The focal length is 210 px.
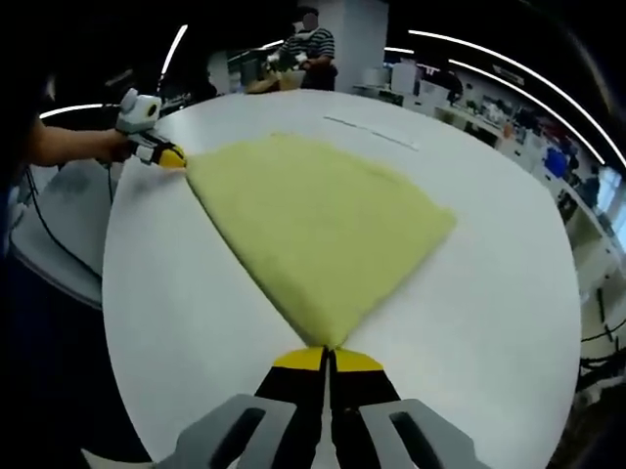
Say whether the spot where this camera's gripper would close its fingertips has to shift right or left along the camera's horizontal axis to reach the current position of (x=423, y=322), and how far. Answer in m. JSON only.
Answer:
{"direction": "right", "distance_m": 0.063}

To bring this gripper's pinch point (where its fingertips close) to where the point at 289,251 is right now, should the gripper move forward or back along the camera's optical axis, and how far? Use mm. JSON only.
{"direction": "forward", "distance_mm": 36}

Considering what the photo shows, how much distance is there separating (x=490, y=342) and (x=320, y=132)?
459 mm

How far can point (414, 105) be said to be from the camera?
1.74 m

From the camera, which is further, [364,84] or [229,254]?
[364,84]

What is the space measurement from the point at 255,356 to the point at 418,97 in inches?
102.49

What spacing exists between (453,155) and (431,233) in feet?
1.17

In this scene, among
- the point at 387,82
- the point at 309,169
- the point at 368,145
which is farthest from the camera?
the point at 387,82

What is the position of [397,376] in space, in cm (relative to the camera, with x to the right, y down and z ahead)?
(4.8, 8.2, 11.1)

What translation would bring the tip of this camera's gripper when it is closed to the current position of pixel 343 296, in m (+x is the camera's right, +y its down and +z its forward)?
(0.002, -0.024, 0.013)

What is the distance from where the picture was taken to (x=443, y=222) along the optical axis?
8.01 inches

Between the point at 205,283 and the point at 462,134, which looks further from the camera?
the point at 462,134

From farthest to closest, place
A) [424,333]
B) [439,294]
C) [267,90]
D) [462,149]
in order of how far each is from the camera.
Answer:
[267,90]
[462,149]
[439,294]
[424,333]

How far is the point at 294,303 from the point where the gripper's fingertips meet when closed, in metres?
0.04

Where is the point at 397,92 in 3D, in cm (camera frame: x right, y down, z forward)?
(86.1, -185.8, 179.0)

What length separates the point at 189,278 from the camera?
5.94 inches

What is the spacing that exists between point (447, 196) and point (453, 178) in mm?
87

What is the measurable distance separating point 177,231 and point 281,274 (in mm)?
141

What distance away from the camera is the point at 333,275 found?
0.15 m

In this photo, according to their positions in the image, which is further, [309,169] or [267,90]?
[267,90]

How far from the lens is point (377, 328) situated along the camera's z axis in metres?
0.13

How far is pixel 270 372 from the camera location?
77 millimetres

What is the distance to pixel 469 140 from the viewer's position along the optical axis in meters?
0.57

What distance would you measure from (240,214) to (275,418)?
0.19 metres

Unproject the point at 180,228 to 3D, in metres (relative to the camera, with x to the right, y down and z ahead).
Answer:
(-0.161, -0.025, 0.191)

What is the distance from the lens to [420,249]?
0.17 m

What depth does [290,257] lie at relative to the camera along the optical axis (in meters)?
0.16
